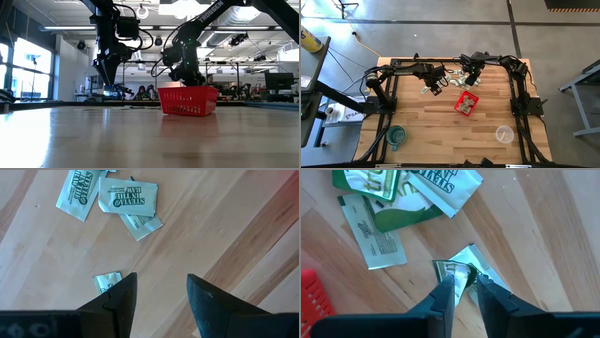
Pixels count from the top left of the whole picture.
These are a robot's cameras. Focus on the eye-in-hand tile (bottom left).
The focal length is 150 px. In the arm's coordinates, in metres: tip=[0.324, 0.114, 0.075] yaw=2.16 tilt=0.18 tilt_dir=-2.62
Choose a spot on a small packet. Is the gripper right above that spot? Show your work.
Small packet: at (106, 282)
Going straight down, the gripper lands at: (158, 260)
Gap right in the image: about -0.065 m
Gap up in the image: about -0.029 m
Image right, in the arm's axes = (cos(yaw), sin(yaw)) = (cos(2.16), sin(2.16)) = (-0.556, 0.831)
Image up, in the arm's axes = (-sin(yaw), cos(yaw)) = (-0.831, -0.556)
Move = gap right * image right + gap up * image up = -0.065 * (-0.556, 0.831) + (-0.029) * (-0.831, -0.556) = (0.060, -0.038) m
Goal = tip + move = (0.324, 0.114) + (0.060, -0.038) = (0.384, 0.076) m
Length of the move = sqrt(0.060^2 + (-0.038)^2) = 0.071 m
Lined up (within 0.02 m)? 0.071 >= 0.02, so no
